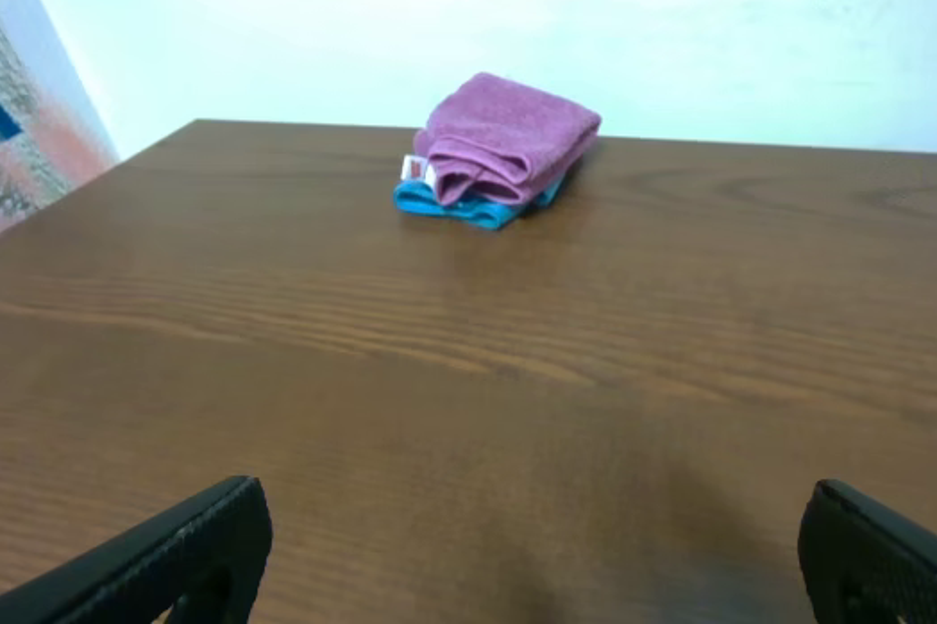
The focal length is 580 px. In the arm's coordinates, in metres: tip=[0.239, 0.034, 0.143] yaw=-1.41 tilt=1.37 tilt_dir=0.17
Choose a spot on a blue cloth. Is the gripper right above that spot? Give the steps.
Blue cloth: at (480, 211)
Spot straight below the gripper: below the image
Offset right in the image ≈ -0.043 m
Offset up in the image ≈ 0.357 m
Image right, in the arm's axes = (cos(yaw), sin(yaw)) = (cos(-1.41), sin(-1.41)) = (0.160, -0.987)
Image up, in the arm's axes = (-sin(yaw), cos(yaw)) = (0.987, 0.160)
Move = offset right × image right + offset up × image up = -0.043 × (0.160, -0.987) + 0.357 × (0.987, 0.160) = (0.345, 0.100) m
New position = tip + move = (0.239, 0.034) + (0.345, 0.100) = (0.584, 0.134) m
Length of the move = √(0.345² + 0.100²) = 0.359 m
Lined up (within 0.02 m)? 0.359 ≥ 0.02, so no
